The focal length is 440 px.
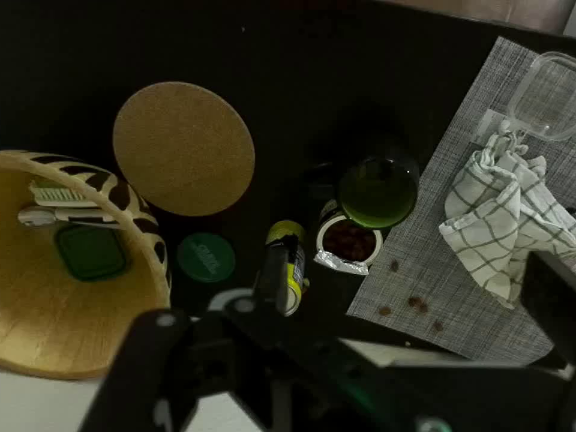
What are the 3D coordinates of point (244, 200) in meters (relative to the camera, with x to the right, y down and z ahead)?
(-0.059, -0.021, 0.615)

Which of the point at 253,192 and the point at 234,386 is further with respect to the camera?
the point at 253,192

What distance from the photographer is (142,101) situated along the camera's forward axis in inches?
21.83

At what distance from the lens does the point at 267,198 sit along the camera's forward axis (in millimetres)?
611

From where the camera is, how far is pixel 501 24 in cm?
47.7

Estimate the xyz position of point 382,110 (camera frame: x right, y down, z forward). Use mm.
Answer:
(117, -130, 535)

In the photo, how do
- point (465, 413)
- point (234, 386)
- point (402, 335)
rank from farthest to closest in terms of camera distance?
point (402, 335) > point (234, 386) > point (465, 413)

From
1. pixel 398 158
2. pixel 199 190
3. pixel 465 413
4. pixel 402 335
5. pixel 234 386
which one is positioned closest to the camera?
pixel 465 413

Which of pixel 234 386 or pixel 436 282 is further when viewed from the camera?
pixel 436 282

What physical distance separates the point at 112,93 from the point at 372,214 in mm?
352

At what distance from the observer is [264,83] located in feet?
1.755

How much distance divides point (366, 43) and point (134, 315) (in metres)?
0.470

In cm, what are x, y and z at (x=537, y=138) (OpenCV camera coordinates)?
(31.4, -9.7, 53.1)

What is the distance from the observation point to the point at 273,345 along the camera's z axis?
9.4 centimetres

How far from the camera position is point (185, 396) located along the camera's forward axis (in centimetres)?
11.3

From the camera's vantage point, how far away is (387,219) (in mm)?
488

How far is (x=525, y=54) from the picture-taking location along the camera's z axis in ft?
1.595

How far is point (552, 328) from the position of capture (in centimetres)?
13.5

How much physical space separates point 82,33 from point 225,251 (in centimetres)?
32.3

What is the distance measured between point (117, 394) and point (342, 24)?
1.599 ft

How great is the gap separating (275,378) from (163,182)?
54.1 cm

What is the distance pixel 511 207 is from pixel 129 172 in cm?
48.9

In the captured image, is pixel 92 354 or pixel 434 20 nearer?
pixel 434 20
